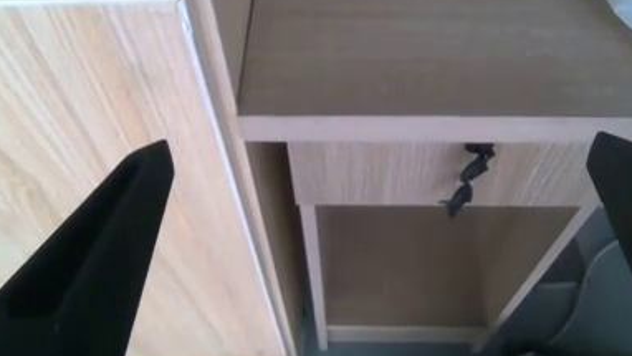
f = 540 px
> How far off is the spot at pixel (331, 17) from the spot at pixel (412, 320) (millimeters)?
613 millimeters
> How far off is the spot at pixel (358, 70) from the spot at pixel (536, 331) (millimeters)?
774 millimeters
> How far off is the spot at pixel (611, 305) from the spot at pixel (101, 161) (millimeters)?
949 millimeters
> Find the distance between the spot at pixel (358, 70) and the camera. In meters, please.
0.390 meters
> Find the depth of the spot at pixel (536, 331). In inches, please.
38.3 inches
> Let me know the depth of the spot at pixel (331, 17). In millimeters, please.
419 millimeters
